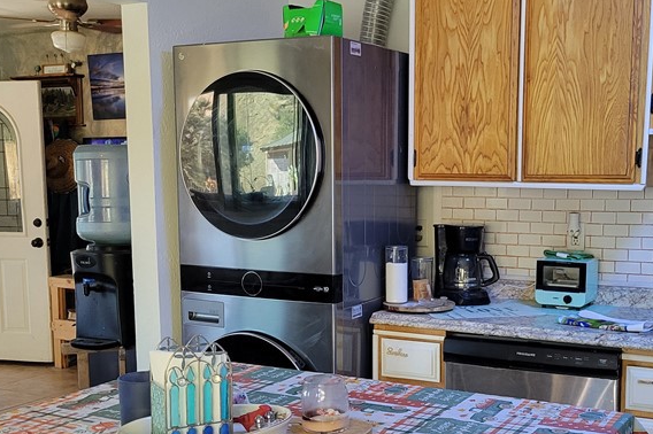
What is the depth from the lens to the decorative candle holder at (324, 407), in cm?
176.4
